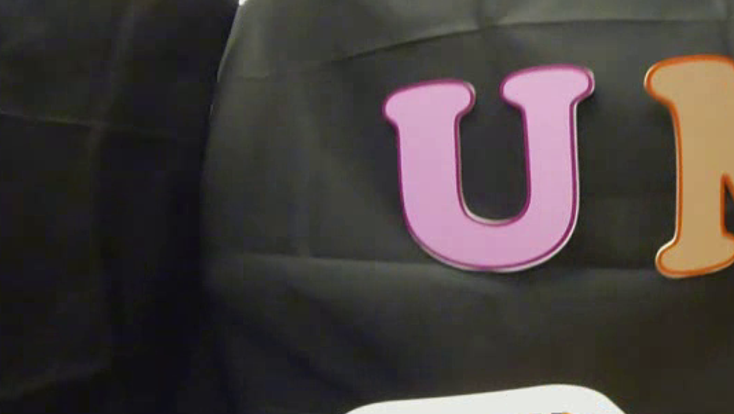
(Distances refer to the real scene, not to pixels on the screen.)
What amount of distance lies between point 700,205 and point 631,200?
0.278ft

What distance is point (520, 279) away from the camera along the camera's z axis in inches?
20.84

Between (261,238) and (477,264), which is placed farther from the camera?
(261,238)

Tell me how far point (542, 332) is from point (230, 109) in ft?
2.362

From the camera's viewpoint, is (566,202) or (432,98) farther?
(432,98)

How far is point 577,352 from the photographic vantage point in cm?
50.1

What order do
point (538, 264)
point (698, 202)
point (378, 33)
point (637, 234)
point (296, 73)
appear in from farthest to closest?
1. point (296, 73)
2. point (378, 33)
3. point (538, 264)
4. point (637, 234)
5. point (698, 202)

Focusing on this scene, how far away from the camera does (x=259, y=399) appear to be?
2.783 ft

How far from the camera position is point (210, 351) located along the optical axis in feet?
2.820

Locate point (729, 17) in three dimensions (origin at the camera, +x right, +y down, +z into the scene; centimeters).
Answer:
(41.6, -28.5, 35.0)

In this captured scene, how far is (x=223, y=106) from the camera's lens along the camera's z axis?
0.842m

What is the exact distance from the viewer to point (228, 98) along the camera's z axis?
0.836m

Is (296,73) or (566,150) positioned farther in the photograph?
(296,73)

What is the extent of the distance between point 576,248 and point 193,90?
0.778 metres

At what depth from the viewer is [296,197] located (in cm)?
73.2

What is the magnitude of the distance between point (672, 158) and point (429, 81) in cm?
34.7

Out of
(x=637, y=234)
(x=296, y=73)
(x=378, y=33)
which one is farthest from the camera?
(x=296, y=73)

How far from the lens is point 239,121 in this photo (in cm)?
81.0

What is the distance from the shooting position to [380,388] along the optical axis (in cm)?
68.8

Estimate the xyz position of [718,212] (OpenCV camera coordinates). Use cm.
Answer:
(39.1, 0.7, 37.3)

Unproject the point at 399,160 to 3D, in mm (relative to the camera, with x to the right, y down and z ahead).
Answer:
(44, -74, 615)

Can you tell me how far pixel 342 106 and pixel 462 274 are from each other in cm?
34.3

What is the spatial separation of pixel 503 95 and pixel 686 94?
229 millimetres
